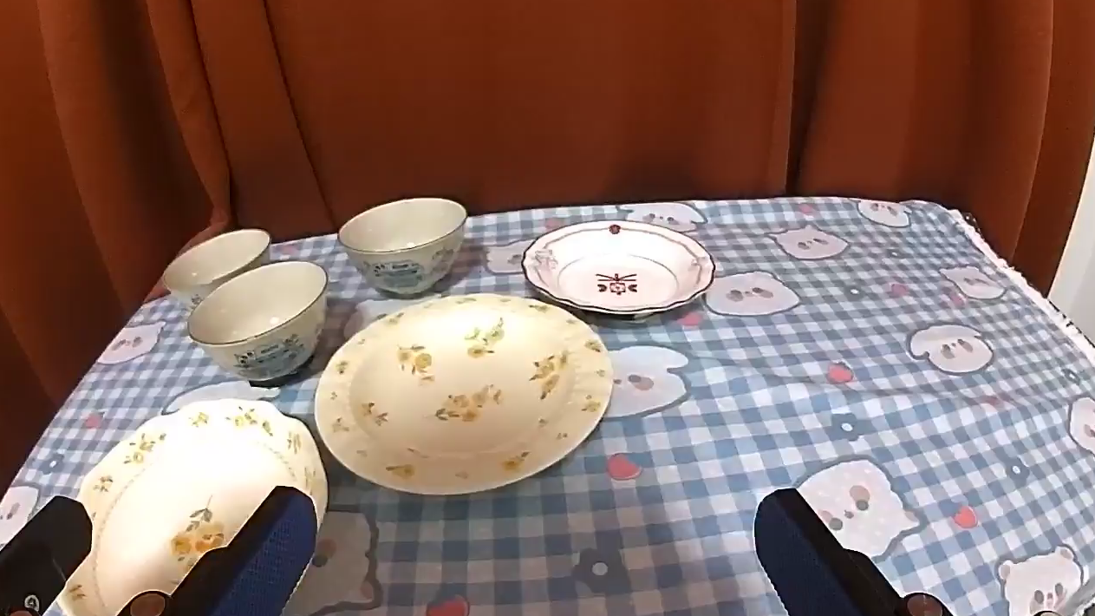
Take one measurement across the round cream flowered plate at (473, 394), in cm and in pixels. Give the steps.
True size ≈ 19.9 cm
Edges: (315, 404), (611, 385)
Size in pixels = √((611 − 315)² + (404 − 385)²) = 297 px
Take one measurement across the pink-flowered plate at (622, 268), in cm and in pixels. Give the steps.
True size ≈ 17.4 cm
Edges: (523, 268), (714, 268)
Size in pixels = 714 − 523 = 191 px
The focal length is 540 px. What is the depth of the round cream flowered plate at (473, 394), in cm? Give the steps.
Distance = focal length × true size ÷ size in pixels = 540 × 19.9 ÷ 297 = 36.2 cm
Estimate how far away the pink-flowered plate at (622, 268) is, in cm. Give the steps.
Distance = focal length × true size ÷ size in pixels = 540 × 17.4 ÷ 191 = 49.2 cm
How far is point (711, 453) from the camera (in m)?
0.331
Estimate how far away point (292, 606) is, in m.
0.253
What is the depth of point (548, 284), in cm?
47.9
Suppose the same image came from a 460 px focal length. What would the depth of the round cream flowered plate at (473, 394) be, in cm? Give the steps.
Distance = focal length × true size ÷ size in pixels = 460 × 19.9 ÷ 297 = 30.8 cm
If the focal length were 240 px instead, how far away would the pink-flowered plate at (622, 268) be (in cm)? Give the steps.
Distance = focal length × true size ÷ size in pixels = 240 × 17.4 ÷ 191 = 21.9 cm
